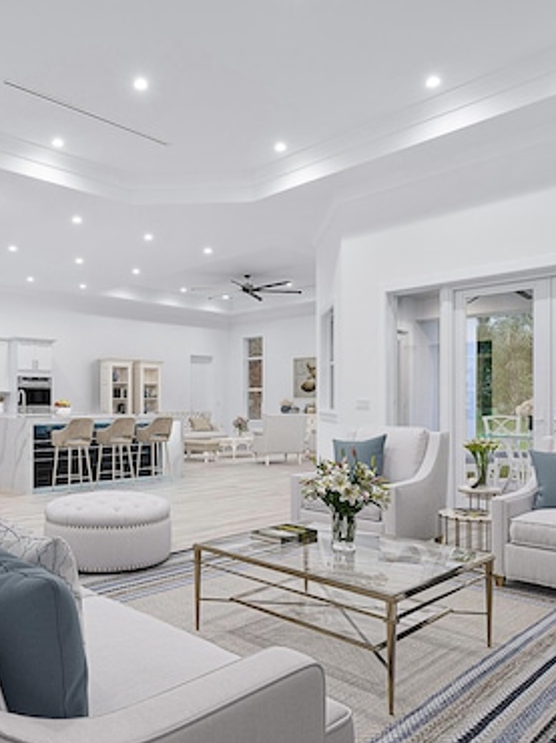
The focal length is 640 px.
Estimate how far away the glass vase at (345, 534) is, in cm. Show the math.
Opposite edges: (344, 513), (344, 552)
Real size ≈ 17.4 cm
Size in the image = 552 - 513 = 39 px
Depth = focal length * real size / size in the image = 640 * 17.4 / 39 = 285.5 cm
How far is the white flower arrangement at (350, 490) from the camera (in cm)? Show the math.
Opposite edges: (301, 490), (389, 490)
Real size ≈ 39.0 cm
Size in the image = 389 - 301 = 88 px
Depth = focal length * real size / size in the image = 640 * 39.0 / 88 = 283.6 cm
